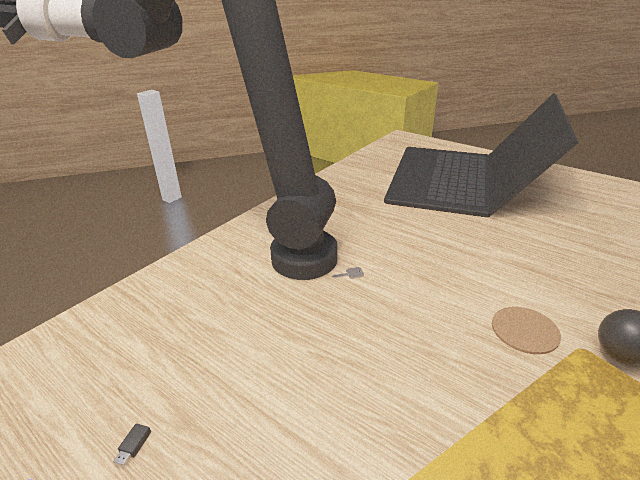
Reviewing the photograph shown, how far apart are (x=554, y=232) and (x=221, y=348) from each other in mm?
617

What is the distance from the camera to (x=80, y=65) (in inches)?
89.40

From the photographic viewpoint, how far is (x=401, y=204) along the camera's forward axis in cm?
87.7

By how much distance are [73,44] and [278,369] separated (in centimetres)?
236.9

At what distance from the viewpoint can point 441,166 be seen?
101.1cm

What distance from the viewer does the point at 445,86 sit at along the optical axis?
9.545 ft

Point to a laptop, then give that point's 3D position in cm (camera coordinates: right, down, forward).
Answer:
[483, 173], at (36.7, -14.9, 97.5)

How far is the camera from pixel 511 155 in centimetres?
92.7

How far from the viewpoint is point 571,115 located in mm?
3316

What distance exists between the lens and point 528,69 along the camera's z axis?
301.6 cm

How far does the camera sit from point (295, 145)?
0.59 metres

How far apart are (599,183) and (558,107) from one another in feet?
0.69

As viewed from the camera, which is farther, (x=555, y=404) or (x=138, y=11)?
(x=138, y=11)

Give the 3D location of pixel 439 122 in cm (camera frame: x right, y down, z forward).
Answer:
(83.7, -82.3, 304.0)

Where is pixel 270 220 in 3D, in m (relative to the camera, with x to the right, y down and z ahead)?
(-0.074, -0.029, 0.645)

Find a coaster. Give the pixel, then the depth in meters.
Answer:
(526,330), 0.579 meters

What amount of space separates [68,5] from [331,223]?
0.53 meters

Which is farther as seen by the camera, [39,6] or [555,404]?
[39,6]

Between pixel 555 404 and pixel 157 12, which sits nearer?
pixel 555 404
